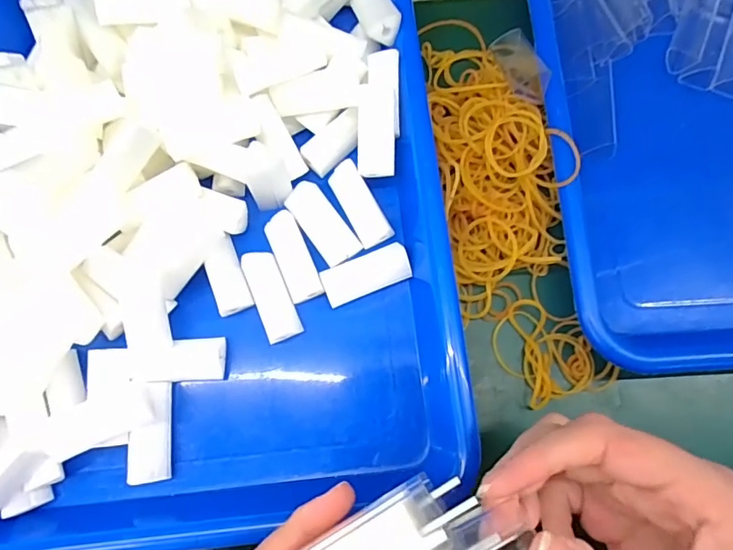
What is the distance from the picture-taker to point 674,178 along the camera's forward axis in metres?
0.281

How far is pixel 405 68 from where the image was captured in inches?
10.51

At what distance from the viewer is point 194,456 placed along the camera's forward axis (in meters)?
0.239

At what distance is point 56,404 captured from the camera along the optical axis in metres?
0.232

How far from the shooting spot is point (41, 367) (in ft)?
0.763

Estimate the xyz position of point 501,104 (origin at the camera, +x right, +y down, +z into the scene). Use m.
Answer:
(0.074, -0.093, 0.269)

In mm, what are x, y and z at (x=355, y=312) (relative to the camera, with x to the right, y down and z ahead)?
(-6, 20, 258)

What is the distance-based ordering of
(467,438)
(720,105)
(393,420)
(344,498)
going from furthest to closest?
(720,105), (393,420), (467,438), (344,498)

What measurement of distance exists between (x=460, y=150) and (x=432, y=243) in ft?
0.201

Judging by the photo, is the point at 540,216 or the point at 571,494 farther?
the point at 540,216

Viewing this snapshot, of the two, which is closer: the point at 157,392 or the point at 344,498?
the point at 344,498

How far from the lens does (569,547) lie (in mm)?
147

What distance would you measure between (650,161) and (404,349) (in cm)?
17.8

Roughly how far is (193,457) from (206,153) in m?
0.149

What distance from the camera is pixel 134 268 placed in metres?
0.248

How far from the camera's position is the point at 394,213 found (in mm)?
271

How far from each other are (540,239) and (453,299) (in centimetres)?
6.9

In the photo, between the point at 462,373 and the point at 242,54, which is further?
the point at 242,54

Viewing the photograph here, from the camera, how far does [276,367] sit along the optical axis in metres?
0.250

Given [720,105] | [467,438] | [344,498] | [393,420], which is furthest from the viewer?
[720,105]

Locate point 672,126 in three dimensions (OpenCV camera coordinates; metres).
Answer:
(0.178, -0.086, 0.286)

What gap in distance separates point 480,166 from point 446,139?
24 millimetres

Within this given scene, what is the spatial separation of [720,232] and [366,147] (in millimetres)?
202
